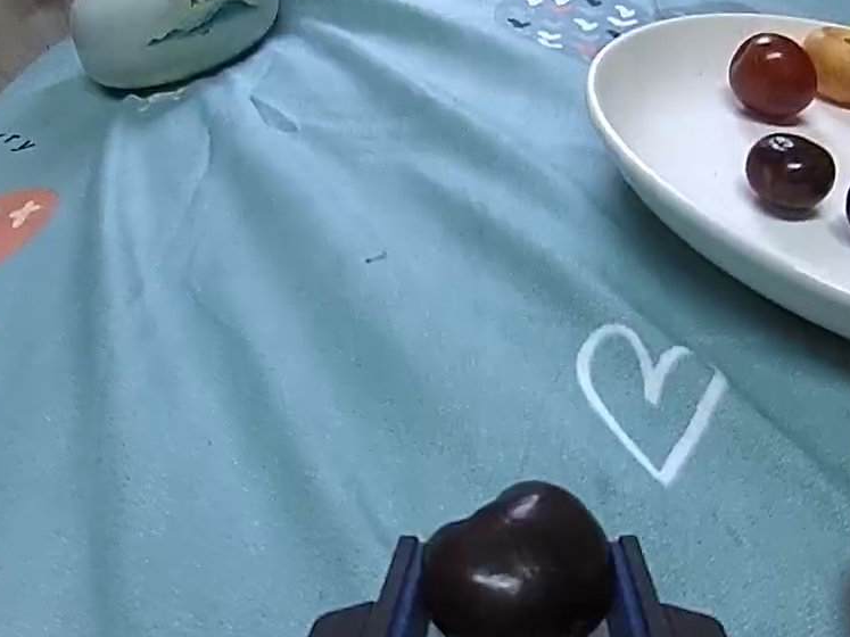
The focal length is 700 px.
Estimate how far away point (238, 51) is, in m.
0.367
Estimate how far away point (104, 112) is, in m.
0.341
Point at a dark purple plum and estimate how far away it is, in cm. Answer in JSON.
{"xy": [519, 573], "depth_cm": 10.4}
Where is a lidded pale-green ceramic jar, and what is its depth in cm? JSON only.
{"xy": [174, 2], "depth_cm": 31.8}
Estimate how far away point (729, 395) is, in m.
0.182
